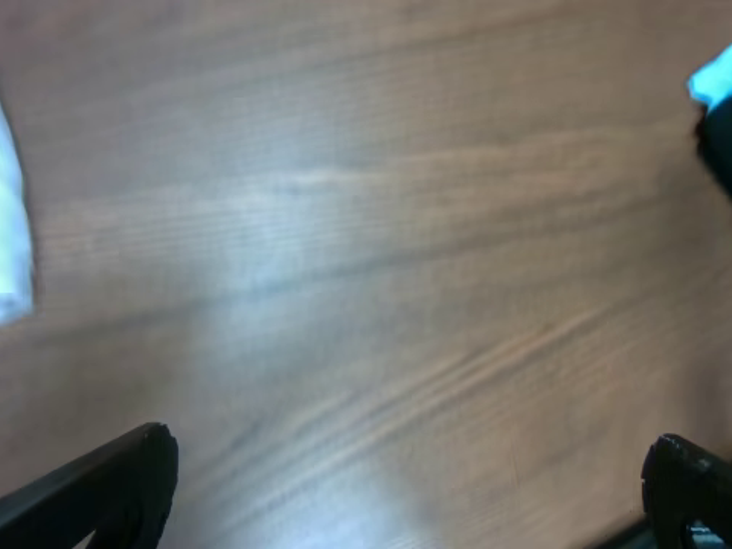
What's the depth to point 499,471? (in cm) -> around 40.3 cm
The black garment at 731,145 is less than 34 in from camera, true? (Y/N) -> Y
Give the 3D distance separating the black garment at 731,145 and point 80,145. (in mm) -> around 597 mm
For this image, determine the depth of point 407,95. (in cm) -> around 39.4 cm
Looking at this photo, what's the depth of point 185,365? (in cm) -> around 33.6 cm
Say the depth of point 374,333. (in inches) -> around 14.8 in
